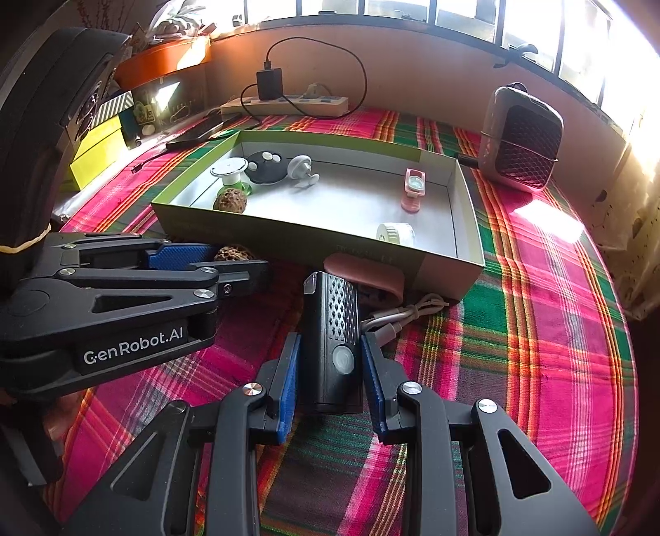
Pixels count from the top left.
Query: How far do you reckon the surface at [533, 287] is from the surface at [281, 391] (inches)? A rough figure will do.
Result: 8
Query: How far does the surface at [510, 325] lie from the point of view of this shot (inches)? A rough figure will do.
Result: 5
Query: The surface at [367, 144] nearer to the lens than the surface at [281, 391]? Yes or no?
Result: no
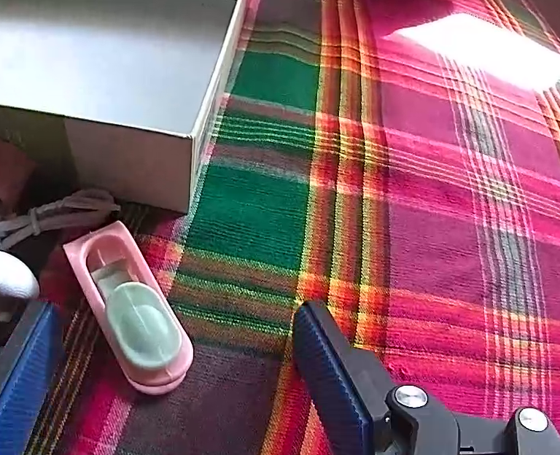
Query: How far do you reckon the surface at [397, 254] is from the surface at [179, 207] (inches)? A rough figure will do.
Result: 3
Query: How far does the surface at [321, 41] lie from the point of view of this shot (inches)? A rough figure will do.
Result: 9
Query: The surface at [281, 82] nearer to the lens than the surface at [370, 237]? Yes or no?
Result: no
